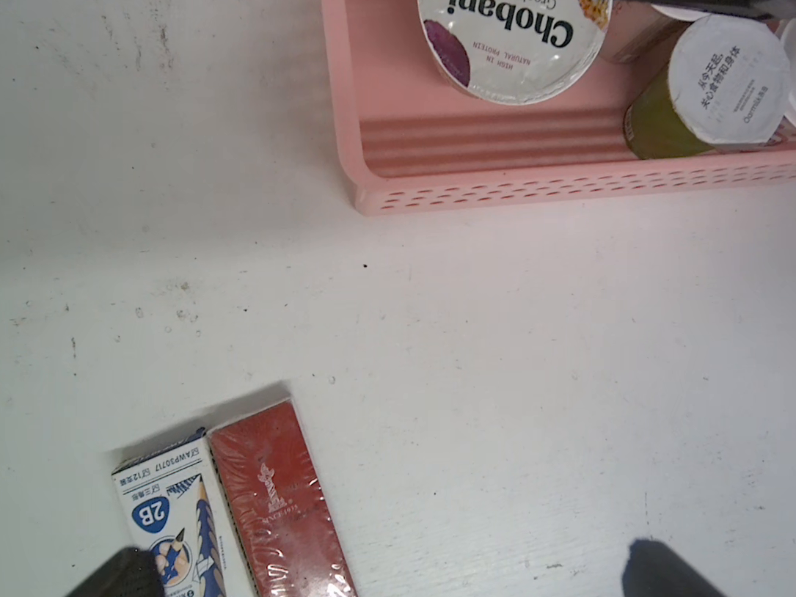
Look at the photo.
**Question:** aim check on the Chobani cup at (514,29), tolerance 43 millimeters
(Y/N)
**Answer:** N

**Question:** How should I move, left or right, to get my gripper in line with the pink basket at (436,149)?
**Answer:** right

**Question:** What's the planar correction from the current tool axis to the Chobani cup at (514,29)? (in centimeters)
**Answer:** 5.8 centimeters right, then 8.4 centimeters up

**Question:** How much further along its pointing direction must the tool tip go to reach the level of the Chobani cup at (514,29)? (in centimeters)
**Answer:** 20.4 centimeters

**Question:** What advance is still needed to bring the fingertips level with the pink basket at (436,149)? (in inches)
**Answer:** 10.0 inches

